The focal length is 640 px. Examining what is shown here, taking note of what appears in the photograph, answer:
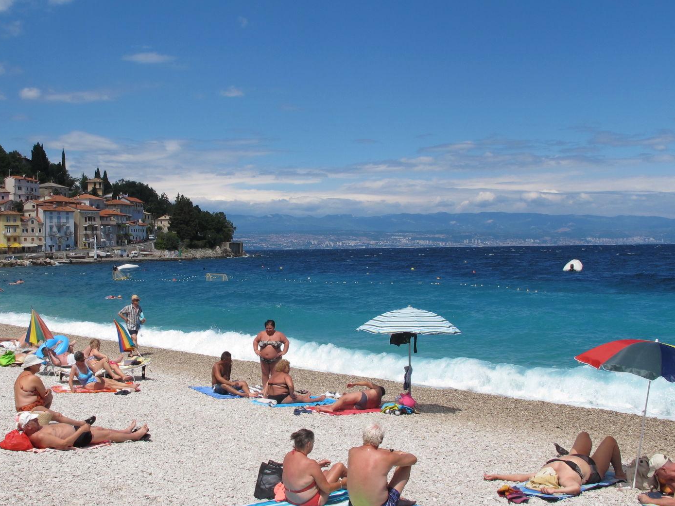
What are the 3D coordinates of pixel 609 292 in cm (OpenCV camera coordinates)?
(1555, 228, 3863)

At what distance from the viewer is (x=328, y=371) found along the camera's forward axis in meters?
16.1

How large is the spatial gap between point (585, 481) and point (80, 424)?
230 inches

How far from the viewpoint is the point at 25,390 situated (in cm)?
791

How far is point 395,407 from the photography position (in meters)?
10.7

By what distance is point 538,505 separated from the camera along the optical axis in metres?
6.59

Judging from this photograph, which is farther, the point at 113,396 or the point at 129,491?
the point at 113,396

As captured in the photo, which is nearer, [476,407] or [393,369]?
[476,407]

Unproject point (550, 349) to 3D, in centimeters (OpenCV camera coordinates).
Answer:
(609, 280, 1919)

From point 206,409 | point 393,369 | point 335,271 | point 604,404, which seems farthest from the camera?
point 335,271

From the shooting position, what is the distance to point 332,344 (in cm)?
2001

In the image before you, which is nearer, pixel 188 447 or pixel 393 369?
pixel 188 447

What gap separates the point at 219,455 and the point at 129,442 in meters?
1.25

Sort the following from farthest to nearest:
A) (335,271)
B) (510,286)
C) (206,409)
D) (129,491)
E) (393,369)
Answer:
(335,271), (510,286), (393,369), (206,409), (129,491)

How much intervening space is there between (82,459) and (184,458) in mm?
1184

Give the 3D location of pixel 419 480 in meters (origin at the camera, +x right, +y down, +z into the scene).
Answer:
(0.89, 2.51, 7.16)

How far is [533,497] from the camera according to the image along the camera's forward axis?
6771 millimetres

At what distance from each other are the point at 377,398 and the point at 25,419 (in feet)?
18.5

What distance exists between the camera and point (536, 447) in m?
8.99

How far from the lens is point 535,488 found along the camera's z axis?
6911 mm

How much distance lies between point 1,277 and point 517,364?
60832 millimetres

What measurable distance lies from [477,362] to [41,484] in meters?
11.7

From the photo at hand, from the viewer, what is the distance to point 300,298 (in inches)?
1479
